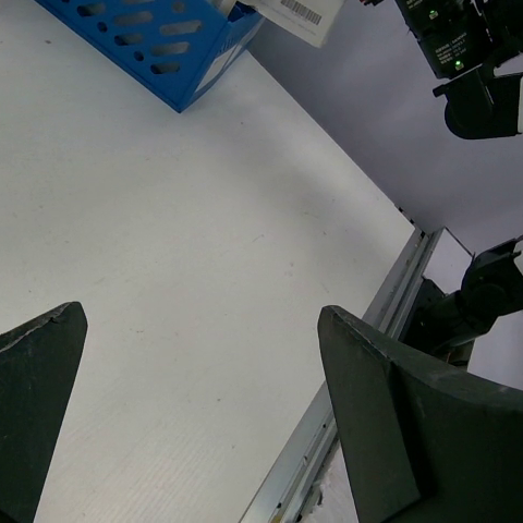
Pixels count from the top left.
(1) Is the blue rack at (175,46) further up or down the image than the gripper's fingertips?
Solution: up
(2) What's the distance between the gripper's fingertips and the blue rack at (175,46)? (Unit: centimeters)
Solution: 44.1
